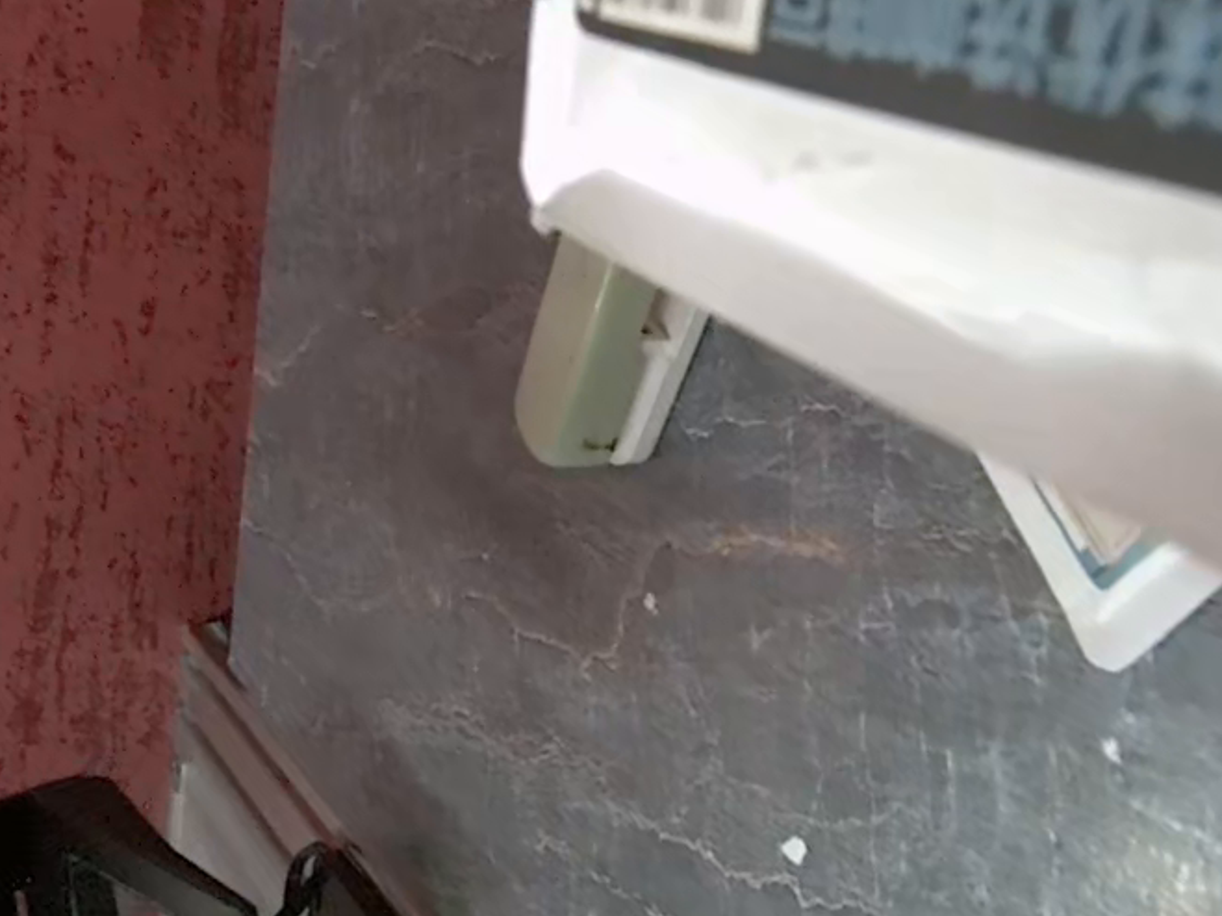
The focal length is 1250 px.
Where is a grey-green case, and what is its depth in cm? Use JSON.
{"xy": [601, 343], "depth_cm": 33.8}
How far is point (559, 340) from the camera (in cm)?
34.6
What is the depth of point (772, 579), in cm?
33.5
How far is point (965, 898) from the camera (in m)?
0.282
